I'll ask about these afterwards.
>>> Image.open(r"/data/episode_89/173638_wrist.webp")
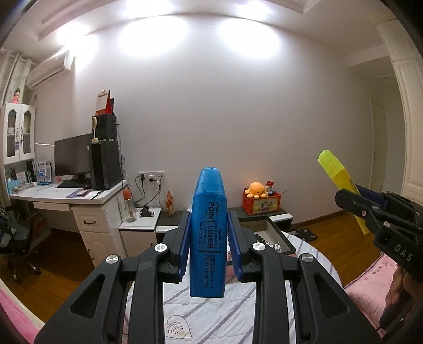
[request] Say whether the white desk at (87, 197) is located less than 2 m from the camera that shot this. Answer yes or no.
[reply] Yes.
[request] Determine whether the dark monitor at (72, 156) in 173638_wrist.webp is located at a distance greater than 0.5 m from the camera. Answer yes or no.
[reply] Yes.
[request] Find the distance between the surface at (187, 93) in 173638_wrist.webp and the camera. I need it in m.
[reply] Approximately 1.33 m.
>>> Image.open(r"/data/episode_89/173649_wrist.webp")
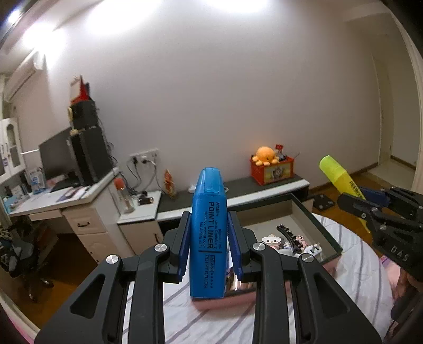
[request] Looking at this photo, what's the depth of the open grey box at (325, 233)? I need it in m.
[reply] Approximately 0.25 m.
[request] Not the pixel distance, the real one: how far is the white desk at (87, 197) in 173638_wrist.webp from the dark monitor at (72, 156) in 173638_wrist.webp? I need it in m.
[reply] Approximately 0.59 m.
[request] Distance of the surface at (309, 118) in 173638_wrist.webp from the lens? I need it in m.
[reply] Approximately 1.53 m.
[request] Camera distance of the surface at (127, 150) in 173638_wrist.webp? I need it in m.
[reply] Approximately 1.35 m.
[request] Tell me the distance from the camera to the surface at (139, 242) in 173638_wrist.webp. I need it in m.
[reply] Approximately 1.12 m.
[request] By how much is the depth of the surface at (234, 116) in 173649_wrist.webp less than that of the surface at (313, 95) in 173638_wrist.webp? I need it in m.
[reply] 0.26 m.
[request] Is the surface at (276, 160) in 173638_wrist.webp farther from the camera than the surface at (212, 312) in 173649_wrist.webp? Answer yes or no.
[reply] Yes.
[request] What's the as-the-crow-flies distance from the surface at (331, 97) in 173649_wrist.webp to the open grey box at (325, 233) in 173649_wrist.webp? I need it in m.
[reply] Approximately 1.79 m.
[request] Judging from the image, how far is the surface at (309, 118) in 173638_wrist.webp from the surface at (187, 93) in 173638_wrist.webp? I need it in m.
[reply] Approximately 1.36 m.
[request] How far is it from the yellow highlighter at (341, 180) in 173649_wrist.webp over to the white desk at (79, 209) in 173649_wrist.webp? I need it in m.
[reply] Approximately 1.10 m.
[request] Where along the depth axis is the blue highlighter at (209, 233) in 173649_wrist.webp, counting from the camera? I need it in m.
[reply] Approximately 0.11 m.
